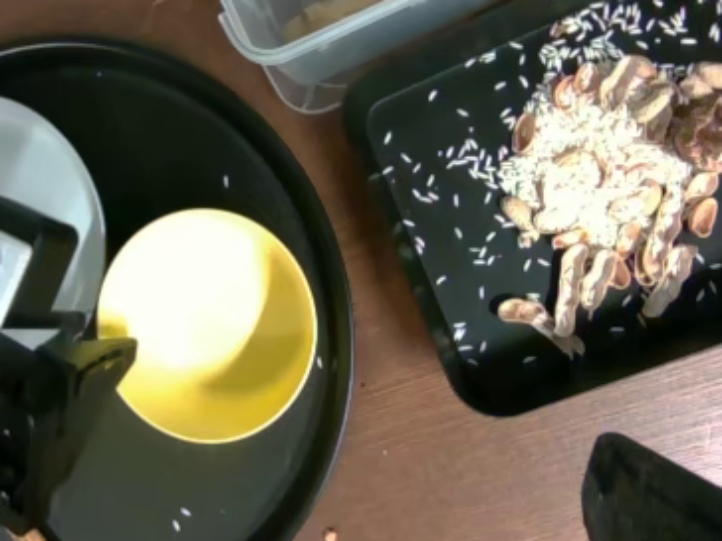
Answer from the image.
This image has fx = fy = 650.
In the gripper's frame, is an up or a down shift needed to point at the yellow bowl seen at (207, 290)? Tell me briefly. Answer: You'd move down.
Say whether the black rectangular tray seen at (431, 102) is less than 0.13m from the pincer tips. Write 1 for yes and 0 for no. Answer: 0
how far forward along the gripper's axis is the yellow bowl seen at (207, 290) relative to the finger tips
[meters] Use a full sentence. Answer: The gripper's remaining advance to be level with the yellow bowl seen at (207, 290) is 0.248m.
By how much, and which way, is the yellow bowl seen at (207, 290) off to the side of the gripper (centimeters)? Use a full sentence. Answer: The left-right offset of the yellow bowl seen at (207, 290) with respect to the end effector is 4.2cm to the left.
